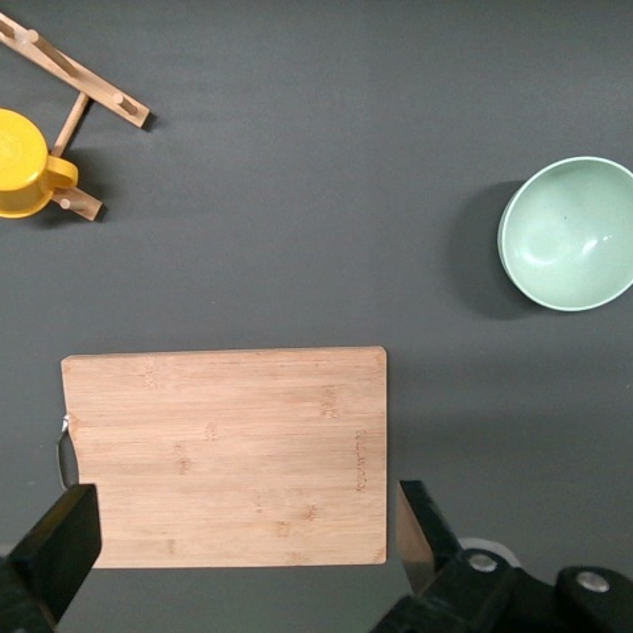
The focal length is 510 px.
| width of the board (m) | 0.324 |
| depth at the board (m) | 0.535 |
